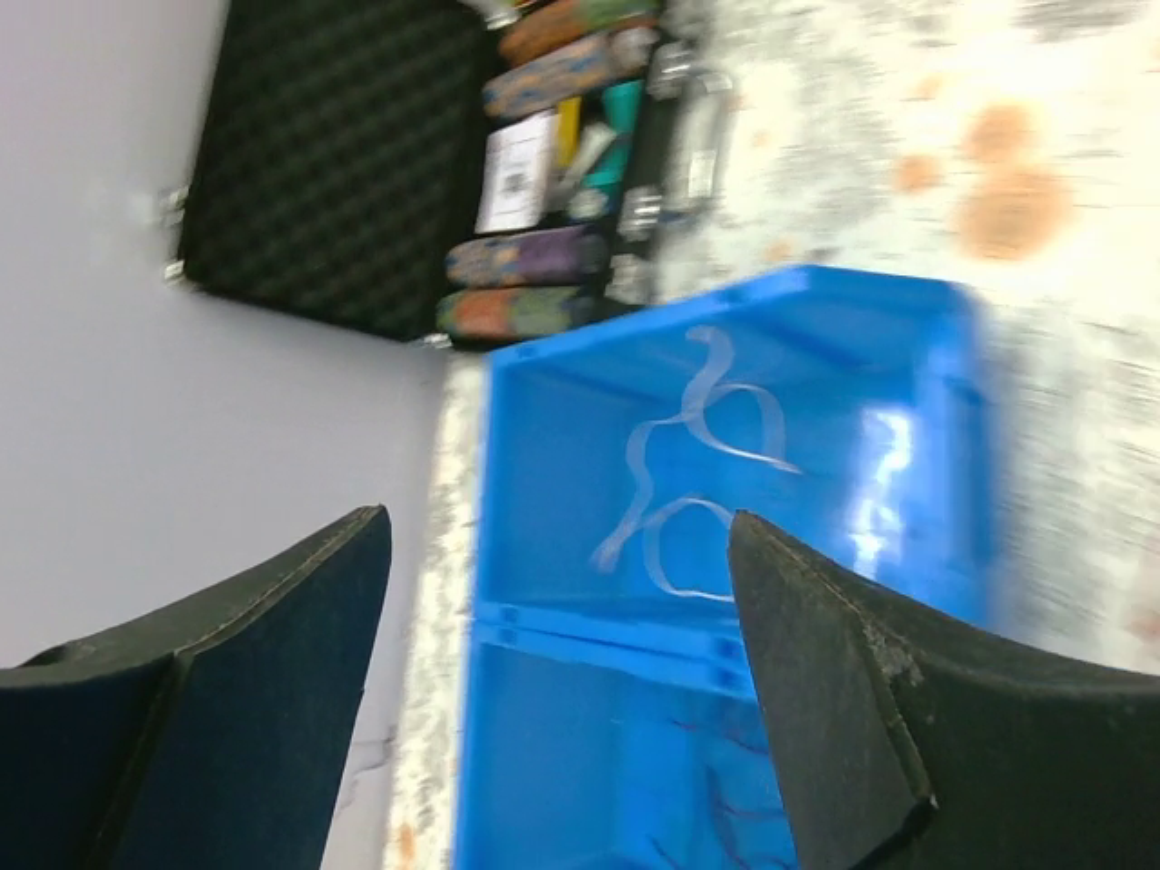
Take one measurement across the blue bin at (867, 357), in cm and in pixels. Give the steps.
Actual span ≈ 24.4 cm
Edge pixels: (486, 469), (990, 469)
Span in pixels = 990 - 486 = 504 px
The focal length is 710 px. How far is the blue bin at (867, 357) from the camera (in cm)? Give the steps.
Depth = focal length · actual span / span in pixels = 710 · 24.4 / 504 = 34.4 cm
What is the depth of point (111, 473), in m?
0.513
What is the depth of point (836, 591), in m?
0.098
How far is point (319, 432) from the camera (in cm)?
60.9
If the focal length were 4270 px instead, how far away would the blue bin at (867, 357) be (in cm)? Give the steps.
Depth = focal length · actual span / span in pixels = 4270 · 24.4 / 504 = 206.7 cm
